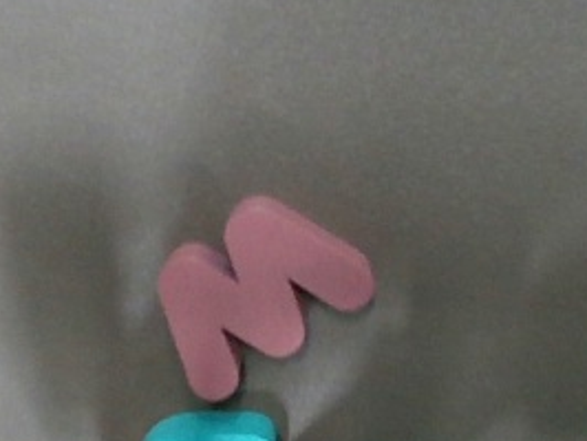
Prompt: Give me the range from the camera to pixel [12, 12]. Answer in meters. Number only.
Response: 0.134

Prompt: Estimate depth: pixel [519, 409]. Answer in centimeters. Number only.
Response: 15.0

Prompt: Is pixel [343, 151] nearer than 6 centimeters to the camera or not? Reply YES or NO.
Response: NO

